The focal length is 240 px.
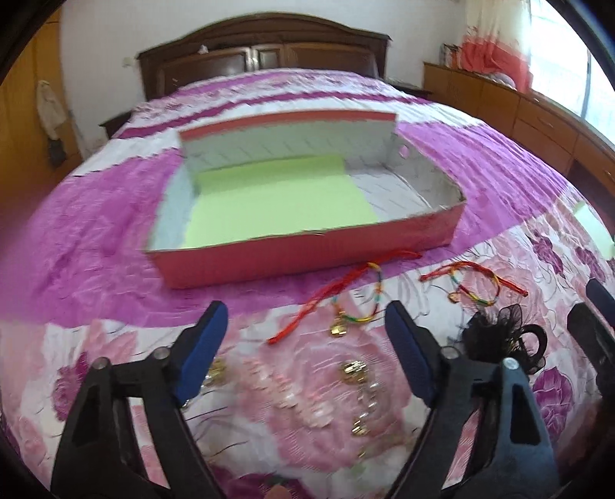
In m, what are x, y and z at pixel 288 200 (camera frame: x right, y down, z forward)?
(-0.016, -0.049, 0.255)

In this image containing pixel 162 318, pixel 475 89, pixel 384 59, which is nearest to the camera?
pixel 162 318

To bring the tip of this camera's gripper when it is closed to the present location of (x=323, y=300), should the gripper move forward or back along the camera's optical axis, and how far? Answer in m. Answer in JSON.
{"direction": "forward", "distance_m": 0.042}

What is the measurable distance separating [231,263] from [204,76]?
180.7cm

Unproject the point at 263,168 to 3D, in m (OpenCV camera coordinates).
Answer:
(-0.050, -0.095, 0.280)

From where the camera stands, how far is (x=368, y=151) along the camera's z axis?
0.958ft

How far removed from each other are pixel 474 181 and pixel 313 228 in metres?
0.284

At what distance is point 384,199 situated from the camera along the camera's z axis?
0.830 ft

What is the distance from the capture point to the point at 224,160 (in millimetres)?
265

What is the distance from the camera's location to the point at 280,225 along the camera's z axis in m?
0.228

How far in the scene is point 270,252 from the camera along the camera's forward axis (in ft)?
0.518

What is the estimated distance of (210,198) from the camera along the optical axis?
268 millimetres

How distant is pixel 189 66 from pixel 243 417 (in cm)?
196.4

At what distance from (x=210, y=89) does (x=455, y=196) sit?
1.401 m

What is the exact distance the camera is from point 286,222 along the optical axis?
231 millimetres

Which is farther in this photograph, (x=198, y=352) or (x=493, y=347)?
(x=493, y=347)

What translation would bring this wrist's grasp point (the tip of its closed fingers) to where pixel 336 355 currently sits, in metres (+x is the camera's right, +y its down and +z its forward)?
(0.021, 0.038, 0.012)

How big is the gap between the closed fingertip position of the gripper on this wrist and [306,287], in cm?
5.0

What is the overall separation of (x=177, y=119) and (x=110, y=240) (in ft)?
2.314

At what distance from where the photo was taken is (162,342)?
14.0 centimetres

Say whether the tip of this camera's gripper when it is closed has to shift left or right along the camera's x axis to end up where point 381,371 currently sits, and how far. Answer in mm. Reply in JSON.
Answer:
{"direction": "right", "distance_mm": 51}

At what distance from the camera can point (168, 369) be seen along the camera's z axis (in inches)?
2.39

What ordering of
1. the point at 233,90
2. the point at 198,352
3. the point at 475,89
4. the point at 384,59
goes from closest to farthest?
the point at 198,352, the point at 233,90, the point at 475,89, the point at 384,59

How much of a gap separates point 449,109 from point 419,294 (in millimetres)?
1014

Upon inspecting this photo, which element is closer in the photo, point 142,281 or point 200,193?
point 142,281

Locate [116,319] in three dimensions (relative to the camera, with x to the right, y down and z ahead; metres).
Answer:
(-0.153, 0.061, 0.140)

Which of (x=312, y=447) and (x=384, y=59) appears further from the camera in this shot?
(x=384, y=59)
